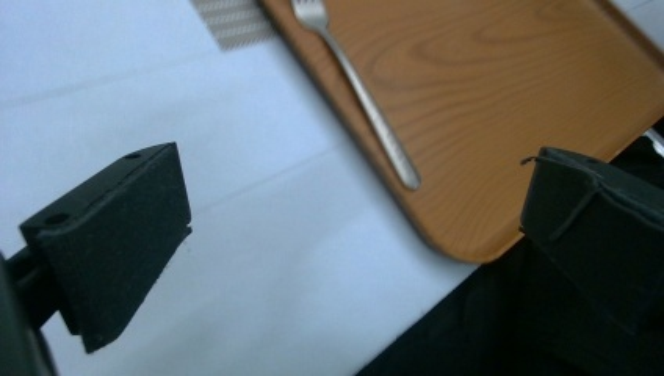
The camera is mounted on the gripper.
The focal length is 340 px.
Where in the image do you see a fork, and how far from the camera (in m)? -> (x=356, y=86), 0.227 m
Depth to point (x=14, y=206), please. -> 0.149 m.
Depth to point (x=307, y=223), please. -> 0.185 m.
